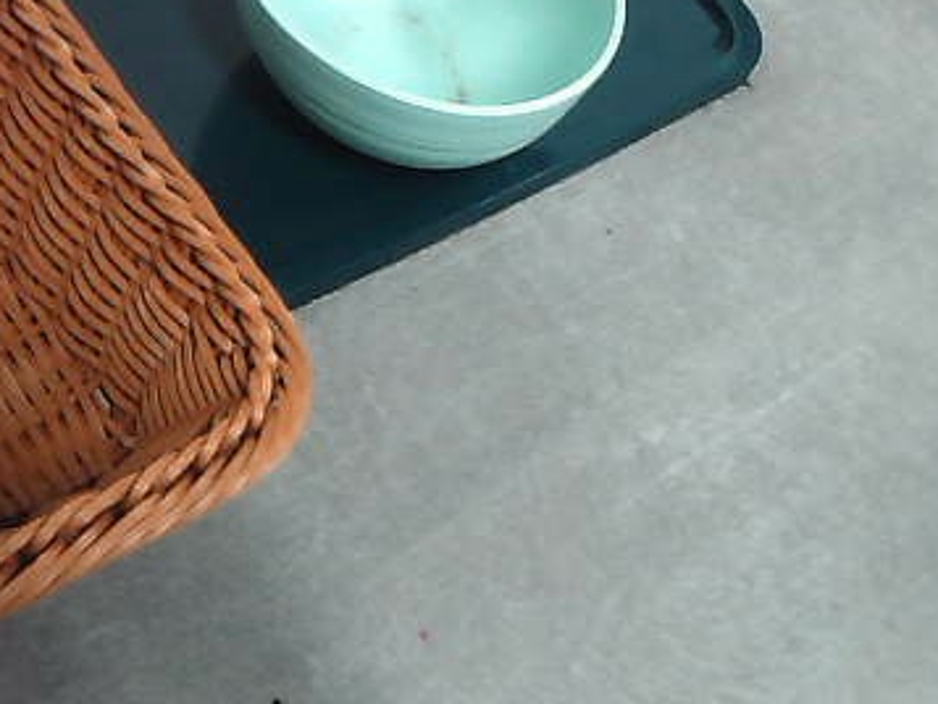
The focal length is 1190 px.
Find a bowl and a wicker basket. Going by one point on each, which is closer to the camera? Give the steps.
Bowl: pixel (434, 6), depth ≈ 41.6 cm
Wicker basket: pixel (114, 361), depth ≈ 31.0 cm
Depths: 31.0 < 41.6
Closer: wicker basket
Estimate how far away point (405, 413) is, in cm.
35.5
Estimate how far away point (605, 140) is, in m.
0.42
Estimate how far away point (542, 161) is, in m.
0.41
